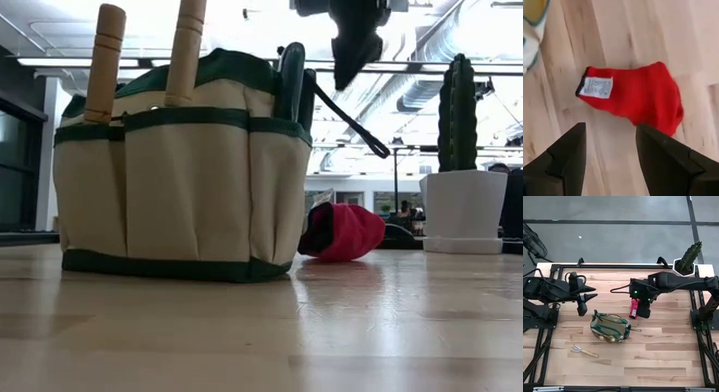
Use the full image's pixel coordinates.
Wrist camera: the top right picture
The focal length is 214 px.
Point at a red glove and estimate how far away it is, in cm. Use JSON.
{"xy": [640, 97], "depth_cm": 25.1}
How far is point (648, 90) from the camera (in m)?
0.252
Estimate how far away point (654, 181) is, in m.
0.086
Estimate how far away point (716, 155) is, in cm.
31.4
